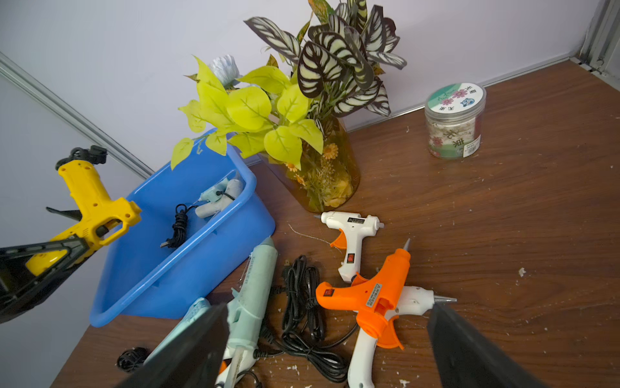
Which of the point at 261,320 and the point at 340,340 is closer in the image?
the point at 340,340

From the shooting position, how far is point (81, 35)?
1.569 ft

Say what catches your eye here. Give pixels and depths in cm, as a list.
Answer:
- orange glue gun (376, 292): 25.1 cm

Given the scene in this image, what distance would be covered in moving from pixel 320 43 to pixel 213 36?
1.238 feet

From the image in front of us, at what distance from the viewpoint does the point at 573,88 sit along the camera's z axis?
0.37 meters

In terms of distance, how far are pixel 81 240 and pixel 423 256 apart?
44.0 centimetres

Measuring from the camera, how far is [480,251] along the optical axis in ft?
0.92

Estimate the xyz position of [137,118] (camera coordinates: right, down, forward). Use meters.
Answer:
(-0.526, -0.204, 0.618)

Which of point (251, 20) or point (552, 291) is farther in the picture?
point (552, 291)

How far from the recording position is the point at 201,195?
58.8 centimetres

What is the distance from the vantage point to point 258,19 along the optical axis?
206 mm

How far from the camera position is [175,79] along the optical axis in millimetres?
522

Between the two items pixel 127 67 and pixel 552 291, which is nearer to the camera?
pixel 552 291

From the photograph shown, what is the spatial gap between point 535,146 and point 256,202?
46.2 cm

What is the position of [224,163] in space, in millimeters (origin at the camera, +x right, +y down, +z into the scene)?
(-290, -90, 656)

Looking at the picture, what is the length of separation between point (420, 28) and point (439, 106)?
0.592 ft

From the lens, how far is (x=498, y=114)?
40.4 centimetres

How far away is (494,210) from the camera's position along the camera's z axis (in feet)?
1.00
